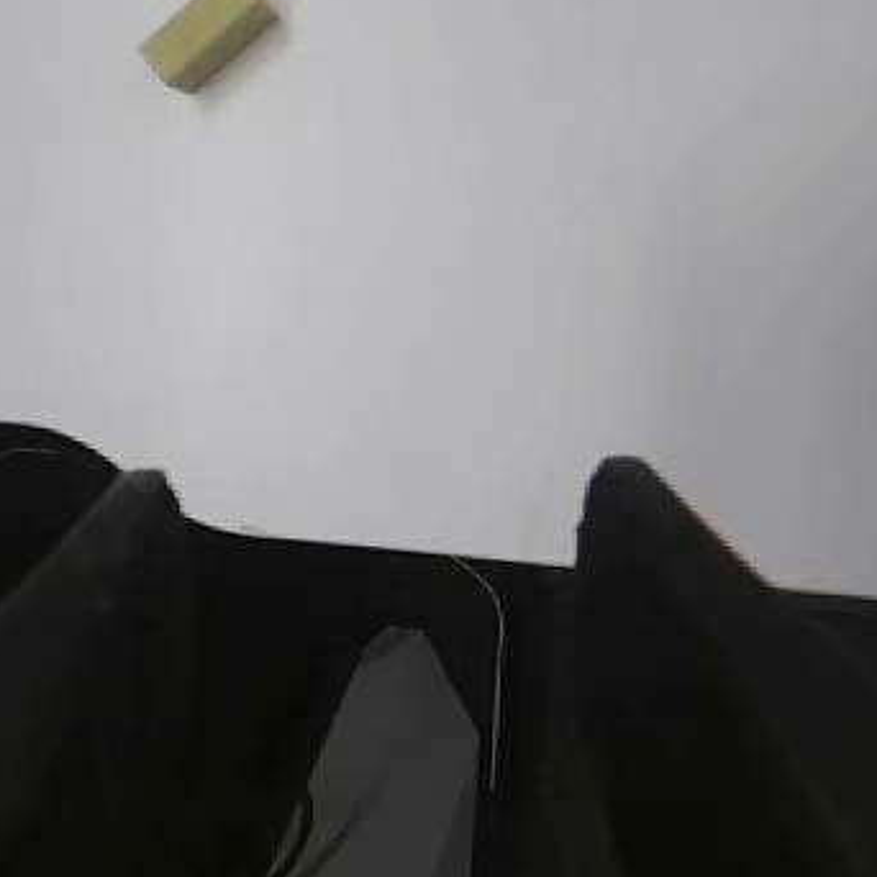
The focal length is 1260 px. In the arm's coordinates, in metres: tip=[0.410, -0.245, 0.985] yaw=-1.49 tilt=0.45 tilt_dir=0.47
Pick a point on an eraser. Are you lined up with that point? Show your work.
Eraser: at (206, 26)
Going straight down, the gripper lands at: (507, 389)
Error right in the image ≈ -0.071 m
Error up in the image ≈ 0.088 m
Image right, in the arm's axes = (cos(yaw), sin(yaw)) = (cos(-1.49), sin(-1.49)) = (0.081, -0.997)
Image up, in the arm's axes = (-sin(yaw), cos(yaw)) = (0.997, 0.081)
Move = error right × image right + error up × image up = -0.071 × (0.081, -0.997) + 0.088 × (0.997, 0.081) = (0.082, 0.078) m
New position = tip + move = (0.410, -0.245) + (0.082, 0.078) = (0.492, -0.167) m
Length of the move = √(0.082² + 0.078²) = 0.113 m
Lined up (within 0.02 m)? 0.113 ≥ 0.02, so no
